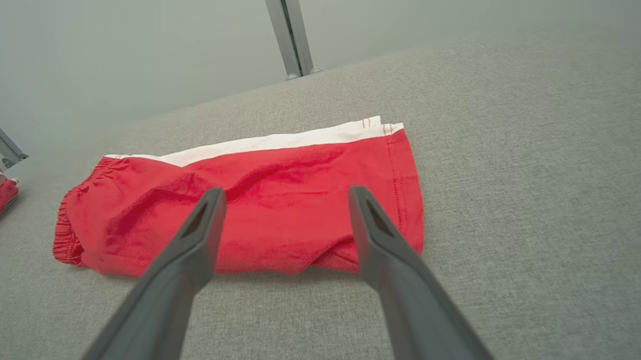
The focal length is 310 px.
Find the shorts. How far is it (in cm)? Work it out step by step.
Location: (276, 166)
Edges: (54, 239), (420, 186)
Span in pixels = √((420 − 54)² + (239 − 186)²) = 370 px
Real span ≈ 31.8 cm
Distance from the camera = focal length × real span / span in pixels = 310 × 31.8 / 370 = 26.6 cm
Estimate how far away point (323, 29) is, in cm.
78.6
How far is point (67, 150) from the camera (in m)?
0.545
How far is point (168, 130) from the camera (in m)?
0.466
